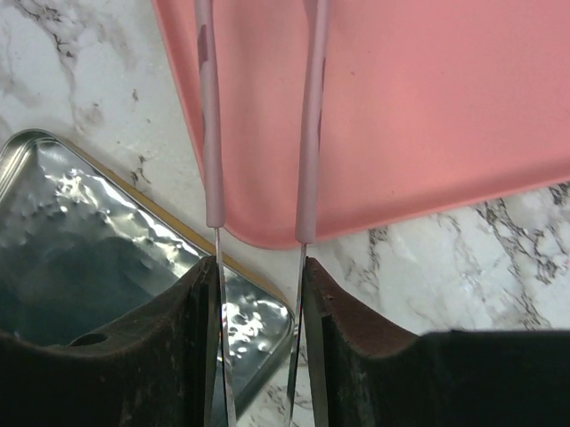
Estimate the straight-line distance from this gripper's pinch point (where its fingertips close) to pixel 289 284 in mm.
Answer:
64

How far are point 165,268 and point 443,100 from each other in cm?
16.8

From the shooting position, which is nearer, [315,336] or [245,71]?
[315,336]

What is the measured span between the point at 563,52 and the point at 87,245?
0.26 metres

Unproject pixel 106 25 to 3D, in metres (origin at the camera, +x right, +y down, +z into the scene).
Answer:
(-0.092, -0.097, 0.196)

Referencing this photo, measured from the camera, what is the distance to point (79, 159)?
0.670 ft

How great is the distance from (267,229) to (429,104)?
10.2 cm

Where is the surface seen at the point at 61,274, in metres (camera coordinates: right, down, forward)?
(-0.127, 0.035, 0.214)

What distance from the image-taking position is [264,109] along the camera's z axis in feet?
0.64

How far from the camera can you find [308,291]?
0.373 ft

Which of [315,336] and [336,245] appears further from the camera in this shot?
[336,245]

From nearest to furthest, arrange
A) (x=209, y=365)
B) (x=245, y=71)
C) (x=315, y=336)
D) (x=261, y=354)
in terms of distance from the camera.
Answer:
(x=315, y=336) < (x=209, y=365) < (x=245, y=71) < (x=261, y=354)

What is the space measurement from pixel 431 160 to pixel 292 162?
0.228 ft

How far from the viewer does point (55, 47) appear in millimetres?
199

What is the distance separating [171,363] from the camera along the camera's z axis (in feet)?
0.25

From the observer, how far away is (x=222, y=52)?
193 mm

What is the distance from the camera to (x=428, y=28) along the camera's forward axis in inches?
7.30

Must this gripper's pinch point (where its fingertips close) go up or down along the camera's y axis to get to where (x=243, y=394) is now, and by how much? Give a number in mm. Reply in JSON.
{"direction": "down", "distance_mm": 83}

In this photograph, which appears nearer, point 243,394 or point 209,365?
point 209,365

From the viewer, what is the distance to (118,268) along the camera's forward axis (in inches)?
8.32

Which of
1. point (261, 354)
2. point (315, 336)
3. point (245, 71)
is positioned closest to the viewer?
point (315, 336)

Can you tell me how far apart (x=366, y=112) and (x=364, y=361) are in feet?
0.54

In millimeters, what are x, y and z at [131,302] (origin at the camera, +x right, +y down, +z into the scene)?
(-86, 50, 214)

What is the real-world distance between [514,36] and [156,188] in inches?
7.58

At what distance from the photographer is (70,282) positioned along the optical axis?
0.21m

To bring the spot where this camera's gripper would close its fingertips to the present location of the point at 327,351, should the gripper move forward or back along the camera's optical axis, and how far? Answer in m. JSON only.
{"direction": "back", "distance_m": 0.075}

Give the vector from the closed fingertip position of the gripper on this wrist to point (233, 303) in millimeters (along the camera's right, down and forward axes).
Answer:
(-19, 30, 61)
